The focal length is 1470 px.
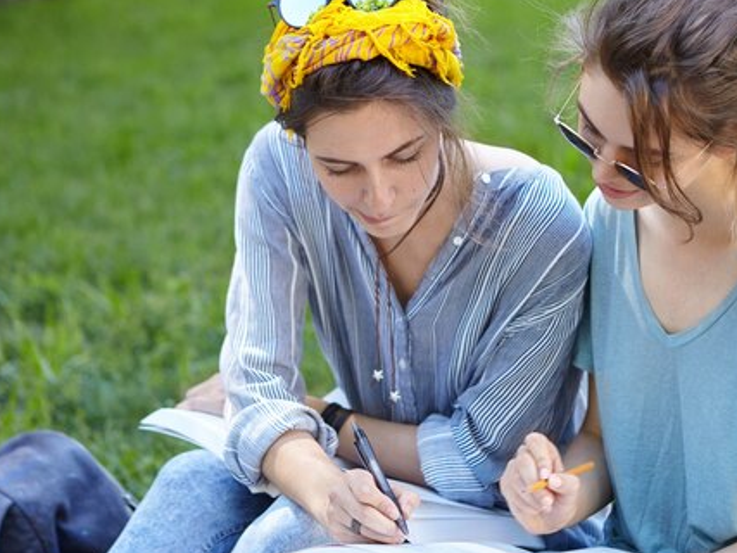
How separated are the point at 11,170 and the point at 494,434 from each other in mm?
3696

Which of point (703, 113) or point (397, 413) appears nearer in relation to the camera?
point (703, 113)

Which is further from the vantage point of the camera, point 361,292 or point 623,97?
point 361,292

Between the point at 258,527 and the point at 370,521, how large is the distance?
0.28 metres

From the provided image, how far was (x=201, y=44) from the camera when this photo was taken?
760cm

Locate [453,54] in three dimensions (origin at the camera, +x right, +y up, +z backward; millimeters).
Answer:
(144, 378, -2496)

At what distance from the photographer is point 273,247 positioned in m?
2.74

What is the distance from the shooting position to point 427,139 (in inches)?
97.8

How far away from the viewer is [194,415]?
282 centimetres

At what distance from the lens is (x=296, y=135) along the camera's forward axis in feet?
8.66

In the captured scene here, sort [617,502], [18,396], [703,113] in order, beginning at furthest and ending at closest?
1. [18,396]
2. [617,502]
3. [703,113]

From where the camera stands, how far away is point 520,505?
2.30m

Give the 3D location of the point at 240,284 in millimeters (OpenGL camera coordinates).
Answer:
(-242, -15, -2784)

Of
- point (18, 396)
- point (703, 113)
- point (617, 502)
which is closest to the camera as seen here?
point (703, 113)

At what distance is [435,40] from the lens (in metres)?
2.45

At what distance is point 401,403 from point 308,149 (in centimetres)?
54

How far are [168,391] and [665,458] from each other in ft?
5.86

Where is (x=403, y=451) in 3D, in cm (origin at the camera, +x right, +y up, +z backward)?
(6, -32, -268)

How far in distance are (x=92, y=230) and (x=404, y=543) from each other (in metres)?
3.01

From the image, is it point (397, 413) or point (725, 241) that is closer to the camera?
point (725, 241)

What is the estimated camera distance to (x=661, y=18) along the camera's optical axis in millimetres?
2161

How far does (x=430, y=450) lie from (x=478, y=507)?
0.44 ft

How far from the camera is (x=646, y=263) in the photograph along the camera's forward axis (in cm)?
246
